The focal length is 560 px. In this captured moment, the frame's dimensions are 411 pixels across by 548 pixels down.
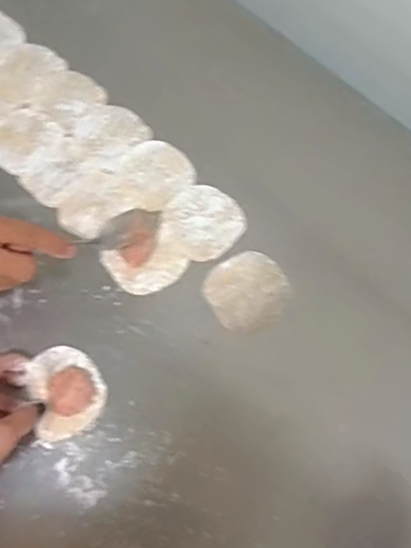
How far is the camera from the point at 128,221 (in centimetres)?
50.3

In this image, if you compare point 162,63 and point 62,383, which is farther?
point 162,63

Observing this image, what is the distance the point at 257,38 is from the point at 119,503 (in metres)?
0.670

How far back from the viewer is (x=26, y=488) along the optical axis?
1.570 feet

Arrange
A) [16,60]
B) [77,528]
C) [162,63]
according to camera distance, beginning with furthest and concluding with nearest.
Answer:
[162,63] → [16,60] → [77,528]

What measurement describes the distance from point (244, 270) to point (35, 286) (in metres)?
0.208

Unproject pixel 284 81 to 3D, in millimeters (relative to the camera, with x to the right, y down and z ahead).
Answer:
(118, -288, 855)

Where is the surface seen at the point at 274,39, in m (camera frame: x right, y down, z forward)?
(0.102, -0.348, 0.844)

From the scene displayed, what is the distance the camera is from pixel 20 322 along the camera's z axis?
0.535 m

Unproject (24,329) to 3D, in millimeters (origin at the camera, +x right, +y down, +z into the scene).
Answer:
(-174, 54, 534)

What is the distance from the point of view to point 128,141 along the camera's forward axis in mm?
618

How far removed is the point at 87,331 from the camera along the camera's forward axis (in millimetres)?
536

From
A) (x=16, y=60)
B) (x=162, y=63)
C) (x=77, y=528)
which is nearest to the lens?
(x=77, y=528)

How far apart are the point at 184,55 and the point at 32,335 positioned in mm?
497

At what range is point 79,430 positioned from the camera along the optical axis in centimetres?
49.7

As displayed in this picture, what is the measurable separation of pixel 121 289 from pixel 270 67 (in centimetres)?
47.8

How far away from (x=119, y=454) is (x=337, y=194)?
0.531 metres

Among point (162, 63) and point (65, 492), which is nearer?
point (65, 492)

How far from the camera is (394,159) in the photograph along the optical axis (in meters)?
0.818

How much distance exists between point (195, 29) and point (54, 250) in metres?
0.484

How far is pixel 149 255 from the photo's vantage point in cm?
56.3

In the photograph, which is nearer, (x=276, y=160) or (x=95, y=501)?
(x=95, y=501)

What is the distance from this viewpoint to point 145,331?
0.534 metres
